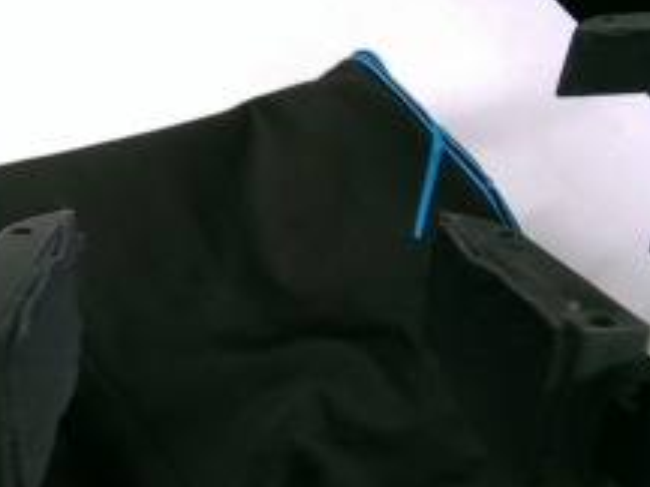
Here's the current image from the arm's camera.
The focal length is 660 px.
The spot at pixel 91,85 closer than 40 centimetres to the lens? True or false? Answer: true
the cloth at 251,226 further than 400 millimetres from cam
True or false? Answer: false
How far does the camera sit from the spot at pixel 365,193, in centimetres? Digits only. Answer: 24.1
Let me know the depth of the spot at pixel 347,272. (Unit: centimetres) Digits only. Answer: 21.5
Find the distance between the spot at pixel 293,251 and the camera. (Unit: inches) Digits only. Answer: 8.2
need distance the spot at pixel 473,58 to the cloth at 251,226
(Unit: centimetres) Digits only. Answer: 22.7
